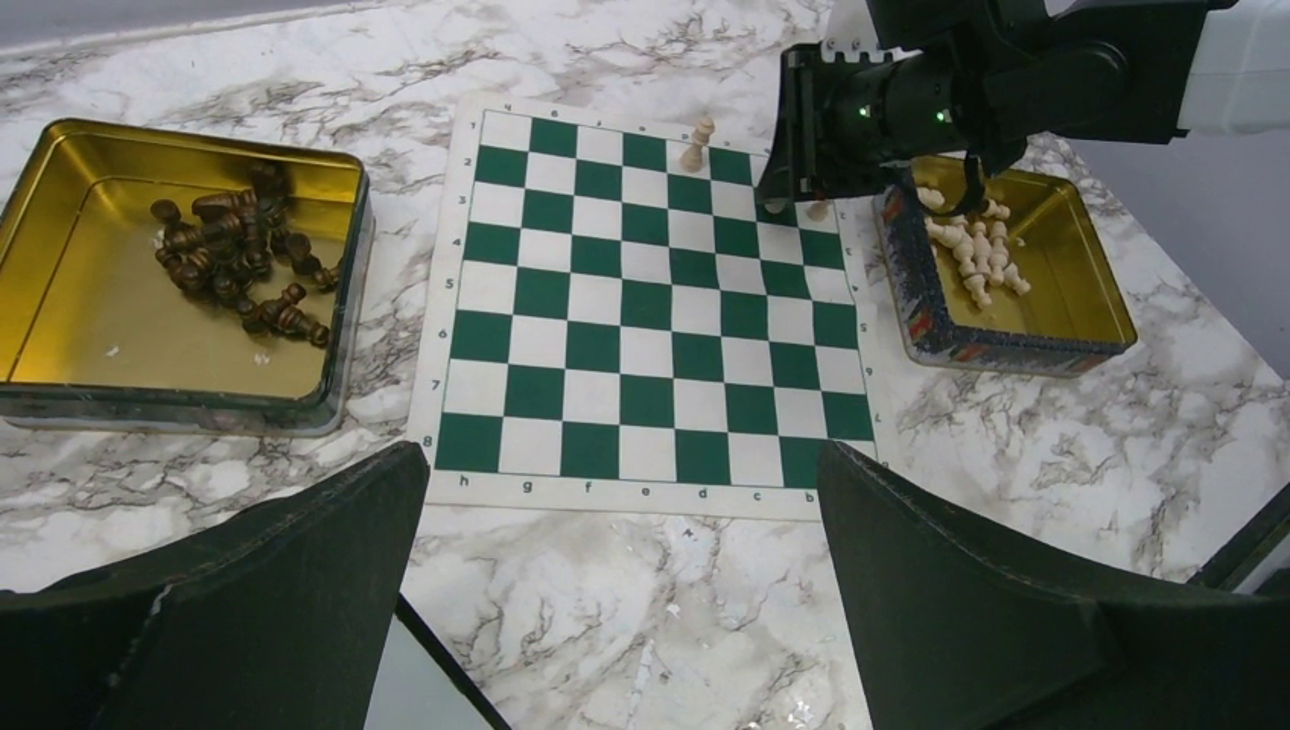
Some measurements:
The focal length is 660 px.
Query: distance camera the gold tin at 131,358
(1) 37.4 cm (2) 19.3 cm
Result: 1
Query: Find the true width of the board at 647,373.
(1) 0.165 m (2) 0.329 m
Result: 2
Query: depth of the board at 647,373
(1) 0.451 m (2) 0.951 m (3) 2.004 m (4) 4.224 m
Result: 1
